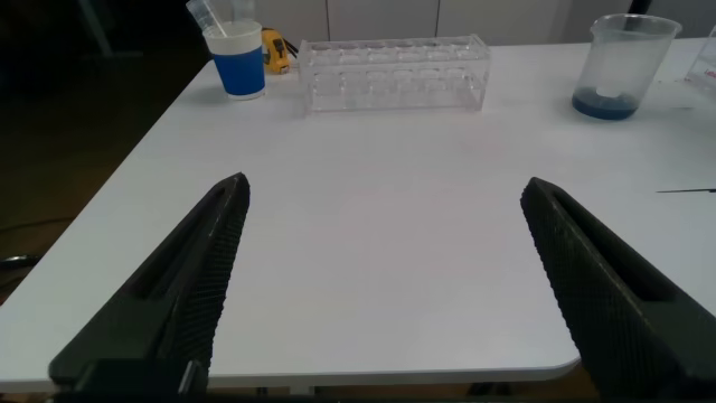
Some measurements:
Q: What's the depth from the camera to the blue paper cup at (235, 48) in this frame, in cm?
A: Around 47.3 cm.
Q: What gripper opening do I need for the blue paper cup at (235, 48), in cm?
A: I'd put it at 6.2 cm.
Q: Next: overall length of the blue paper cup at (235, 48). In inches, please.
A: around 3.9 in
